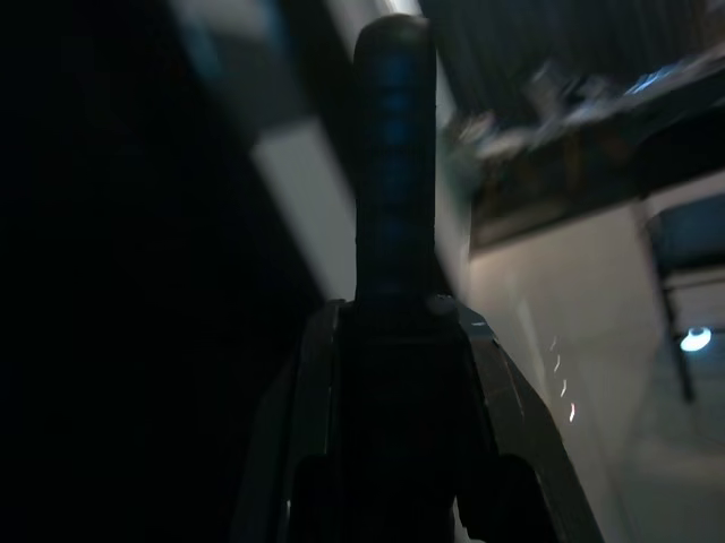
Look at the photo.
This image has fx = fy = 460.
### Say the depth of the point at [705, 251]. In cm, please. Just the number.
95.8

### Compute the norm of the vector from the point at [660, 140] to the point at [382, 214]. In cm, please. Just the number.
101.8

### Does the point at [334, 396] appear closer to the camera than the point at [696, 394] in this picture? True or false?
True.

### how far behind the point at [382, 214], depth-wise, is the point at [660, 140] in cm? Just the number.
79.4

